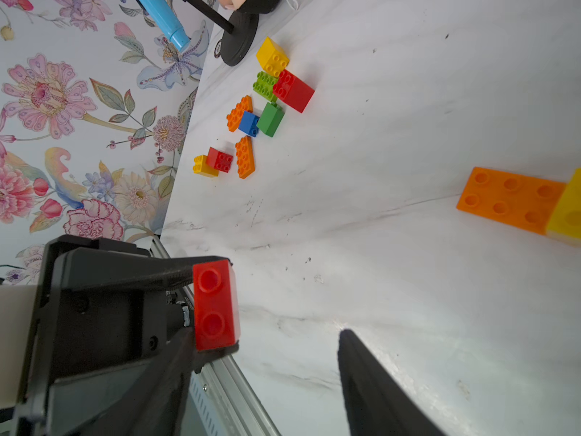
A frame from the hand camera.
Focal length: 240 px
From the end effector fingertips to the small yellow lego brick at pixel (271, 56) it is 36.1 centimeters.
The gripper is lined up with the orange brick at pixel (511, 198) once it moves 16.4 centimeters right and 2.1 centimeters up.
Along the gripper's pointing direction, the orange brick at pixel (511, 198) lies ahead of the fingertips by 8.7 centimeters.
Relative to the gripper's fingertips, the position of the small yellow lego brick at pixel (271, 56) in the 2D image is higher.
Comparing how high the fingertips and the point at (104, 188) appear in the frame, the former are lower.
